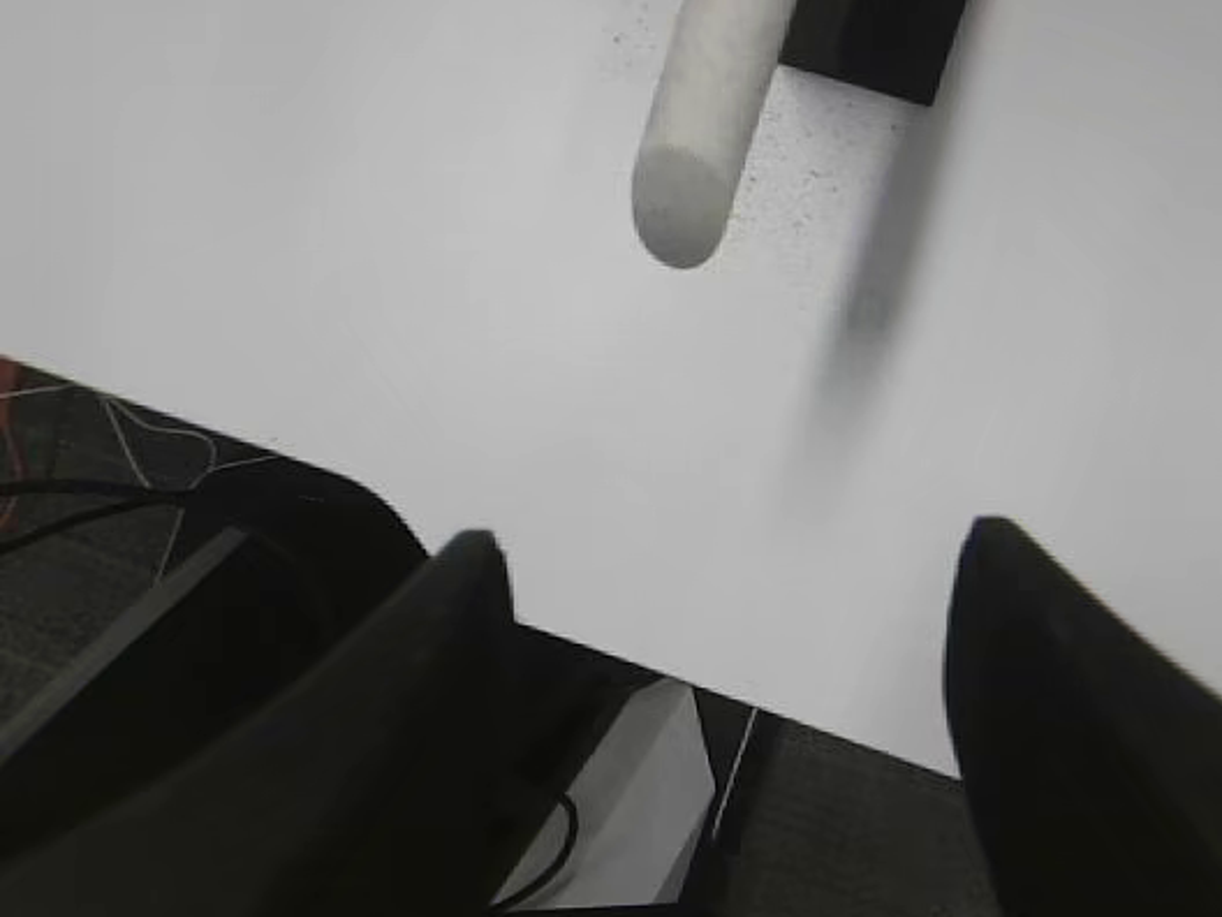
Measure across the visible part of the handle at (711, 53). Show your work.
Actual size ~ 1.8 cm
Opposite edges: (672, 41), (772, 72)
Size in pixels = sqrt((772 - 672)**2 + (72 - 41)**2) = 105 px
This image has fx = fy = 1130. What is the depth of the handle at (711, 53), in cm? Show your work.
Depth = focal length * actual size / size in pixels = 1130 * 1.8 / 105 = 19.4 cm
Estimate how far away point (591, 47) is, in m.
0.35
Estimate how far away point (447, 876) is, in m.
0.10
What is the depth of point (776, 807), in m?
1.16
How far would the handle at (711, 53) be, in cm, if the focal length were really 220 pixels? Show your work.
Depth = focal length * actual size / size in pixels = 220 * 1.8 / 105 = 3.8 cm
